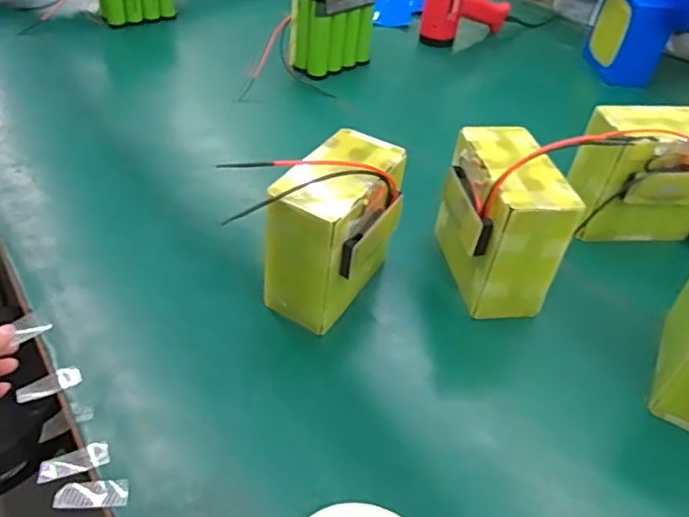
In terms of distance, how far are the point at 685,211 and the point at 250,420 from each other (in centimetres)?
56.4

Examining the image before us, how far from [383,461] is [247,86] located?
25.30 inches

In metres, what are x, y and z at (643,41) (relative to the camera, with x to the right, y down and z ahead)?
(0.503, -0.369, 0.998)

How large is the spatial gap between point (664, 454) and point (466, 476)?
0.19 m

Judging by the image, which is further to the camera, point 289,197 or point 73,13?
point 73,13

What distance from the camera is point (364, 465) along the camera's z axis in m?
0.49

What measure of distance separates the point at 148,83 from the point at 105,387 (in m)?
0.76

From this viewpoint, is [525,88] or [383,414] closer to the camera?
[383,414]

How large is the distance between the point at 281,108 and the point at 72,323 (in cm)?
49.6

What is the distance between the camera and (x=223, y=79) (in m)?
1.13

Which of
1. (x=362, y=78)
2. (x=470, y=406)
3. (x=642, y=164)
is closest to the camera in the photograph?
(x=470, y=406)

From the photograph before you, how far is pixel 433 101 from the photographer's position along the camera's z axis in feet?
3.34

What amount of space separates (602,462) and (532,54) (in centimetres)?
87.1

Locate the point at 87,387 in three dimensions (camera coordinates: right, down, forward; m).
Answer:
(-0.228, 0.113, 0.513)

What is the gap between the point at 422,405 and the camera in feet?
1.81

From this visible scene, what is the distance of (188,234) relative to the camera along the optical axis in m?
0.70

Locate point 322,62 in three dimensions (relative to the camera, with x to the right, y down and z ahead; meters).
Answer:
(-0.040, -0.339, 0.985)

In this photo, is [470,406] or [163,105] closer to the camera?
[470,406]

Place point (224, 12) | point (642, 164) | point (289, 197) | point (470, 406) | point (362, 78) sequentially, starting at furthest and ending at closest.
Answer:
point (224, 12), point (362, 78), point (642, 164), point (470, 406), point (289, 197)

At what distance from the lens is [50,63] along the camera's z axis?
3.423 feet

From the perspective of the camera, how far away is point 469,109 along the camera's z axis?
101.4 cm

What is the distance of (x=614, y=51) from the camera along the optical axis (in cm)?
101.9

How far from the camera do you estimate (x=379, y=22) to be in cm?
117.9
